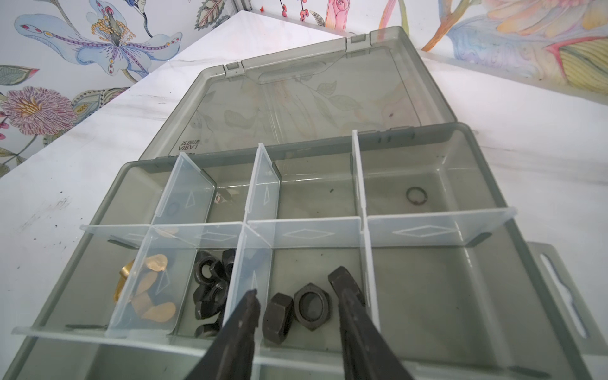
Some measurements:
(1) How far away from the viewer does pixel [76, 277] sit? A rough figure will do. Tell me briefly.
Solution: 16 centimeters from the camera.
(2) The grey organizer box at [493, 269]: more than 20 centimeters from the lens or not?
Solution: no
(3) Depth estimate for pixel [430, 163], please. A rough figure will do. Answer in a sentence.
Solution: It's 18 centimeters away.
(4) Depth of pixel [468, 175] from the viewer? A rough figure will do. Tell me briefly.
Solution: 14 centimeters, roughly.
